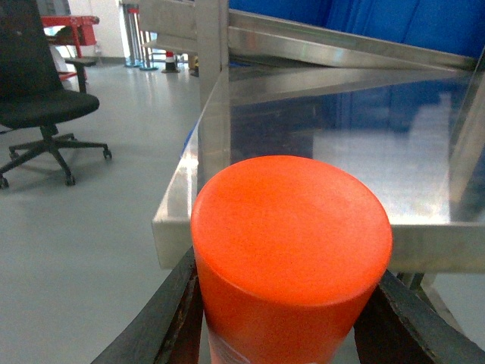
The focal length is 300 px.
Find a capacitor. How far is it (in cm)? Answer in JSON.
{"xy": [291, 234], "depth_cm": 6.3}
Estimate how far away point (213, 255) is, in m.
0.062
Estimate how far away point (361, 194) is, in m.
0.071
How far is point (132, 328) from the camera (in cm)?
6.5
